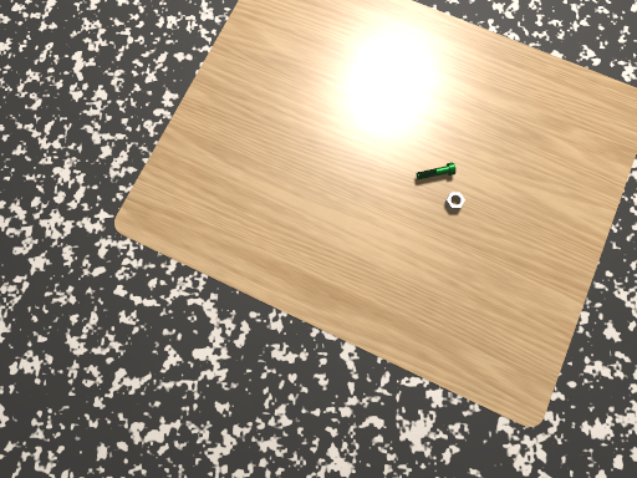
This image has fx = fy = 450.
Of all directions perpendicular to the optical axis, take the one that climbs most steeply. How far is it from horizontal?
~11°
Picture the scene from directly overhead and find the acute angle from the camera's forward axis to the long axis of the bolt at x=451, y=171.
~82°
